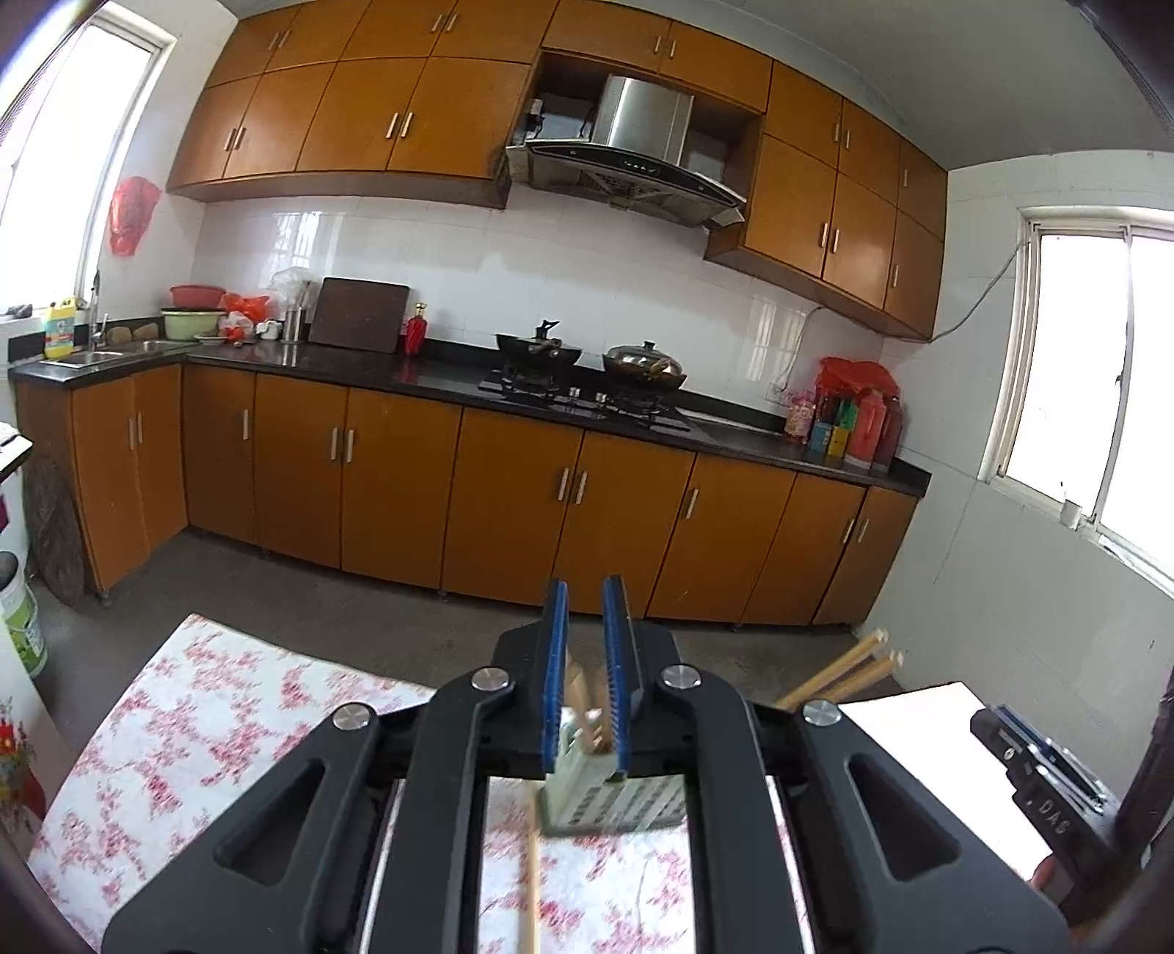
- Quick one: the pot near (633, 365) or the wooden chopstick near (862, 650), which is farther out from the camera?
- the pot
- how long is the thing, the pot near (633, 365)
- 278 mm
